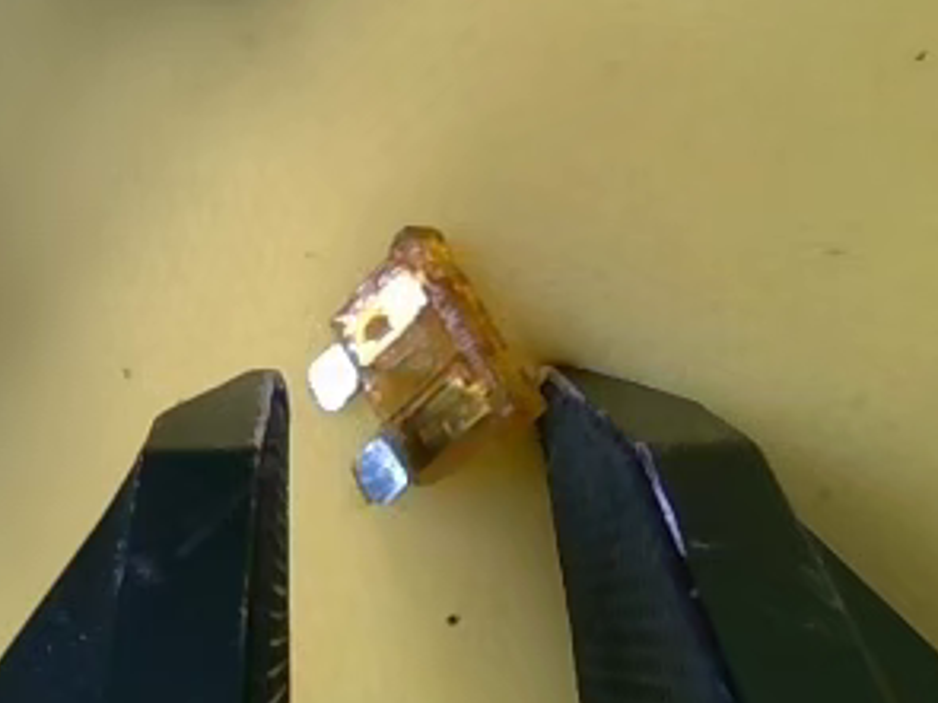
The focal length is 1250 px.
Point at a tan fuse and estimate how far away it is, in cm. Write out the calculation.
Pixel: (421, 364)
Opposite edges: (365, 285), (461, 447)
Apparent size = √((461 − 365)² + (447 − 285)²) = 188 px
Real size ≈ 1.6 cm
Depth = focal length × real size / apparent size = 1250 × 1.6 / 188 = 10.6 cm
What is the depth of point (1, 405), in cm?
15.2
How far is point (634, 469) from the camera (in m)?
0.078
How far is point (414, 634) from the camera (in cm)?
10.4
